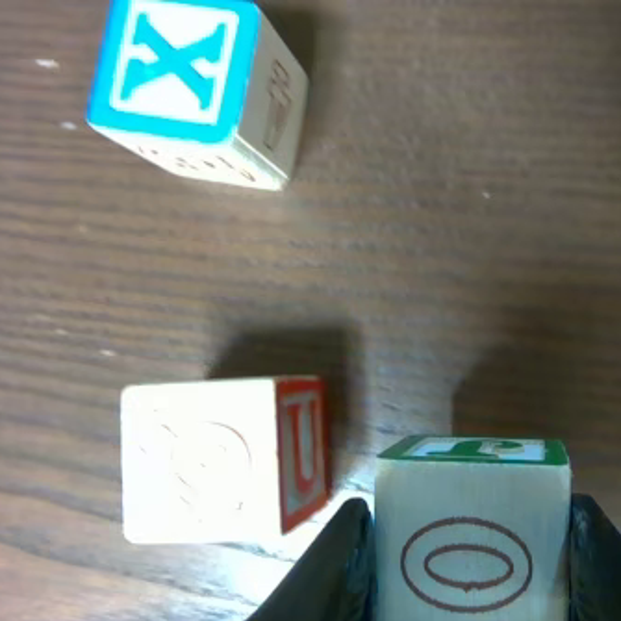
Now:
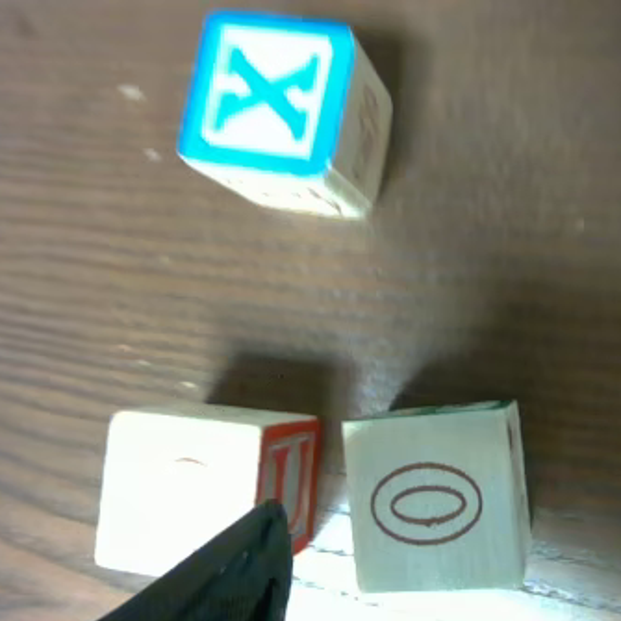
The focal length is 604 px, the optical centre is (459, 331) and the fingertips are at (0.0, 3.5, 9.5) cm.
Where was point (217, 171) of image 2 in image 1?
[128, 139]
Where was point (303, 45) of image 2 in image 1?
[209, 15]
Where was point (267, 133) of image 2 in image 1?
[174, 101]
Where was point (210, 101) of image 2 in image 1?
[118, 68]
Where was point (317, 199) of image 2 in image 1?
[229, 168]
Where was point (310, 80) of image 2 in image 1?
[216, 50]
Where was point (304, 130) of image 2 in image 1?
[211, 99]
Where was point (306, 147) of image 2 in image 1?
[213, 115]
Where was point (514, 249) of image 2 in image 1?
[425, 218]
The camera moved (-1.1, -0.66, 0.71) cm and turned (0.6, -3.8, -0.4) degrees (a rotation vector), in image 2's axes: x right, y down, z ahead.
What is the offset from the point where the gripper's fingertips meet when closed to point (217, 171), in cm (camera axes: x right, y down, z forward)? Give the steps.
Match in image 1: (128, 139)
Lens distortion: small, but the point shifts too little to triangulate reliably
Depth ≈ 11.6 cm
Right of the camera = (x − centre x) × depth / focal length = (217 − 459) × 11.6 / 604 = -4.6 cm
Down from the camera = (y − centre y) × depth / focal length = (171 − 331) × 11.6 / 604 = -3.1 cm
Offset = (right, down, depth) − fingertips = (-4.6, -3.1, 11.6) − (0.0, 3.5, 9.5) = (-4.6, -6.6, 2.1) cm
Between the fingers? no
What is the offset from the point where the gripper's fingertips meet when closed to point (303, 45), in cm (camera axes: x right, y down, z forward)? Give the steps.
Match in image 1: (209, 15)
Lens distortion: small
Without the rotation = (209, 15) rotated by (-0.6, 3.8, 0.4) degrees = (258, 29)
Shift in x = 258 − 303 = -45 px
Pixels from centre = 258 − 459 = -201 px
Depth = (focal length × move right − pixels from centre × move ahead) / shift = (604 × (-1.1) − (-201) × 0.71) / (-45) = (-664.4 − (-142.71)) / (-45) = -521.69 / (-45) = 11.6 cm
Right of the camera = (x − centre x) × depth / focal length = (303 − 459) × 11.6 / 604 = -3.0 cm
Down from the camera = (y − centre y) × depth / focal length = (45 − 331) × 11.6 / 604 = -5.5 cm
Offset = (right, down, depth) − fingertips = (-3.0, -5.5, 11.6) − (0.0, 3.5, 9.5) = (-3.0, -9.0, 2.1) cm
Between the fingers? no
